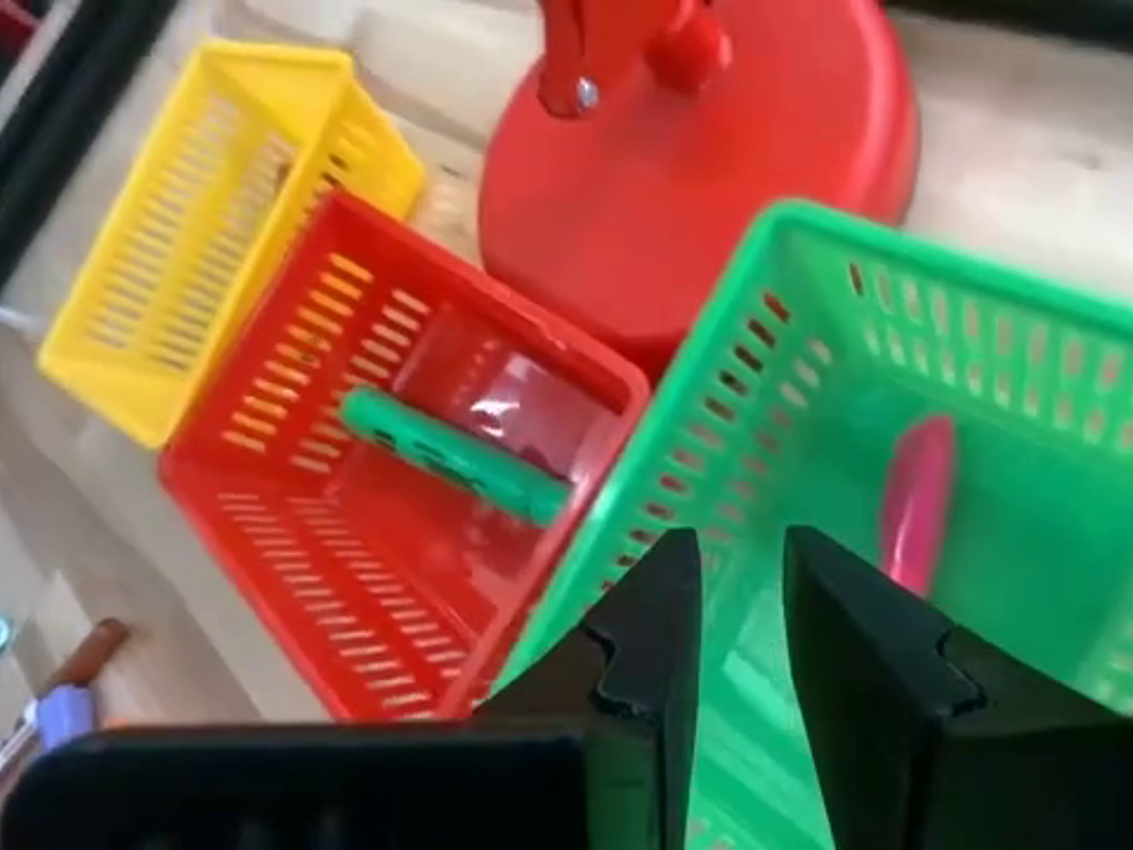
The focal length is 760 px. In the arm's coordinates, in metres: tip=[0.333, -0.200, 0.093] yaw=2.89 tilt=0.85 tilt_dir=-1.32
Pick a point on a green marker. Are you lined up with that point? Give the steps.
Green marker: at (454, 454)
Spot straight below the gripper: (906, 618)
Offset right in the picture ≈ -0.132 m
Offset up in the picture ≈ 0.055 m
Picture right, in the arm's axes = (cos(yaw), sin(yaw)) = (cos(2.89), sin(2.89)) = (-0.969, 0.249)
Picture up, in the arm's axes = (-sin(yaw), cos(yaw)) = (-0.249, -0.969)
Move = offset right * picture right + offset up * picture up = -0.132 * (-0.969, 0.249) + 0.055 * (-0.249, -0.969) = (0.114, -0.086) m
New position = tip + move = (0.333, -0.200) + (0.114, -0.086) = (0.447, -0.286) m
Distance to move = sqrt(0.114^2 + (-0.086)^2) = 0.143 m
Lined up (within 0.02 m)? 0.143 >= 0.02, so no
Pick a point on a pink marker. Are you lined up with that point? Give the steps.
Pink marker: at (917, 532)
Spot straight below the gripper: (906, 618)
Offset right in the picture ≈ 0.006 m
Offset up in the picture ≈ 0.019 m
Picture right, in the arm's axes = (cos(yaw), sin(yaw)) = (cos(2.89), sin(2.89)) = (-0.969, 0.249)
Picture up, in the arm's axes = (-sin(yaw), cos(yaw)) = (-0.249, -0.969)
Move = offset right * picture right + offset up * picture up = 0.006 * (-0.969, 0.249) + 0.019 * (-0.249, -0.969) = (-0.011, -0.017) m
New position = tip + move = (0.333, -0.200) + (-0.011, -0.017) = (0.322, -0.217) m
Distance to move = sqrt((-0.011)^2 + (-0.017)^2) = 0.02025 m
Lined up (within 0.02 m)? 0.02025 >= 0.02, so no
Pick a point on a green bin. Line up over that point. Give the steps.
Green bin: at (1016, 426)
Spot straight below the gripper: (906, 618)
Offset right in the picture ≈ 0.032 m
Offset up in the picture ≈ 0.044 m
Picture right, in the arm's axes = (cos(yaw), sin(yaw)) = (cos(2.89), sin(2.89)) = (-0.969, 0.249)
Picture up, in the arm's axes = (-sin(yaw), cos(yaw)) = (-0.249, -0.969)
Move = offset right * picture right + offset up * picture up = 0.032 * (-0.969, 0.249) + 0.044 * (-0.249, -0.969) = (-0.042, -0.035) m
New position = tip + move = (0.333, -0.200) + (-0.042, -0.035) = (0.291, -0.235) m
Distance to move = sqrt((-0.042)^2 + (-0.035)^2) = 0.055 m
Lined up to begin with (within 0.02 m)? 0.055 >= 0.02, so no
